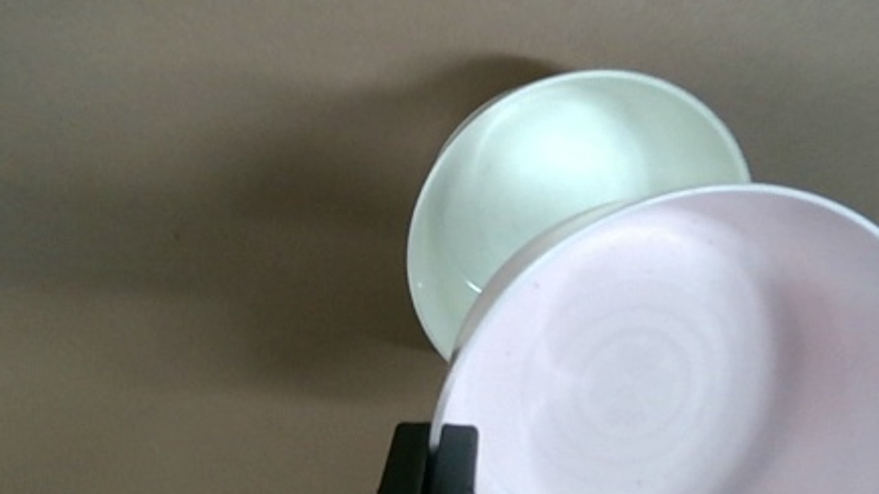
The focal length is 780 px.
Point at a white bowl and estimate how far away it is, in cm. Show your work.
Location: (558, 187)
Endpoints: (405, 268), (694, 97)
Apparent size = √((694 - 405)² + (268 - 97)²) = 336 px
Physical size ≈ 11.6 cm
Depth = focal length · physical size / apparent size = 780 · 11.6 / 336 = 26.9 cm
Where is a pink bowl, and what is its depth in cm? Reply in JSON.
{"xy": [717, 388], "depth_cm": 19.2}
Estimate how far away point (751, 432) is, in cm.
19.2
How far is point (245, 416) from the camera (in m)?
0.30
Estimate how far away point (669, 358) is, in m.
0.19
